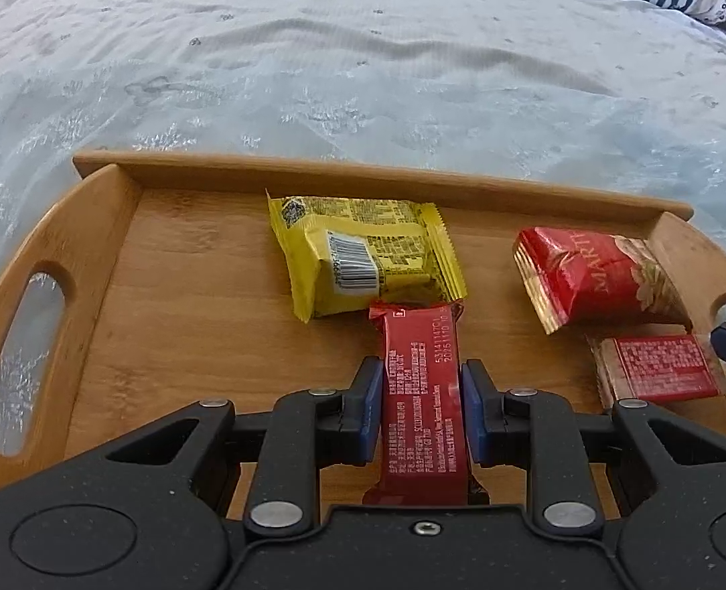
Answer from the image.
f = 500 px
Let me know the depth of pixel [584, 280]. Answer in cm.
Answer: Around 19.6 cm
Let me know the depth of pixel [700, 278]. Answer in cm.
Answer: Around 23.4 cm
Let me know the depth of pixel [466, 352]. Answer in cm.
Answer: Around 20.3 cm
